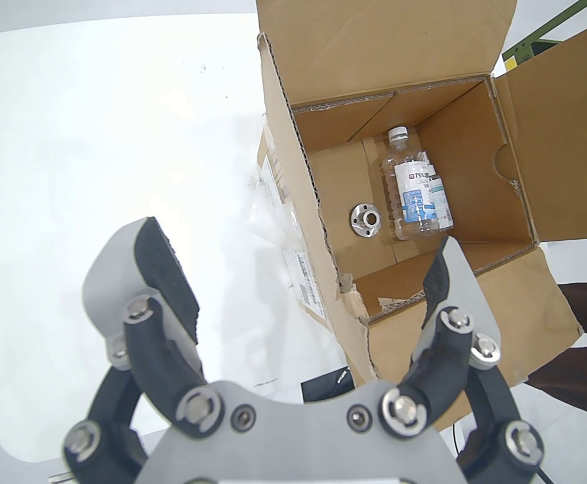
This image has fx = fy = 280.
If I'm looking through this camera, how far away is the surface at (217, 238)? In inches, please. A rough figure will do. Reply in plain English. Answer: The depth is 16 inches.
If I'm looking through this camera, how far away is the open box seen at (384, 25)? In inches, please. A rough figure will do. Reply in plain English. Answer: The depth is 9 inches.
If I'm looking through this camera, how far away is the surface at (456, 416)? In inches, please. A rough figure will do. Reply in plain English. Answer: The depth is 10 inches.
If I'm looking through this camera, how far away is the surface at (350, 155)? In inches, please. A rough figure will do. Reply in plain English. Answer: The depth is 18 inches.
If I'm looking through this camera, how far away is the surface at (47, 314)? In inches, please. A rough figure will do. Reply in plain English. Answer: The depth is 14 inches.
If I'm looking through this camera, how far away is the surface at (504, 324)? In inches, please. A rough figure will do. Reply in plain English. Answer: The depth is 12 inches.
